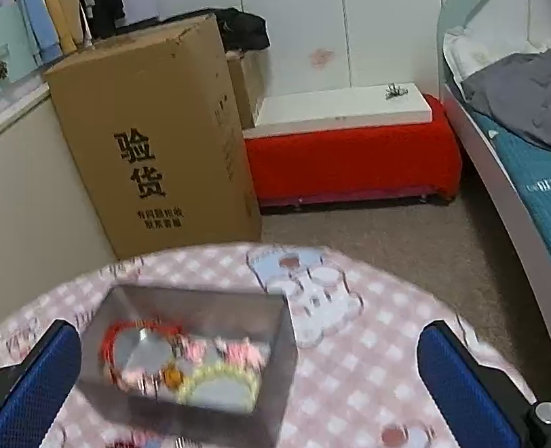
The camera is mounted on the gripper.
1. Quick check: how far is pixel (353, 375) from pixel (365, 184) in centimetres? No need to be exact. Tell me briefly.
Best guess: 125cm.
2. Find the distance between pixel (341, 222) and the camera. Give it in centimetres. No need to be exact. Tell me briefly.
It's about 156cm away.
3. Distance of pixel (365, 184) from the lens in centimetres? No need to be exact. Tell me briefly.
148cm, roughly.
4. Between pixel (353, 375) and pixel (53, 186), which is at greater depth? Tell me briefly.
Pixel (53, 186) is deeper.
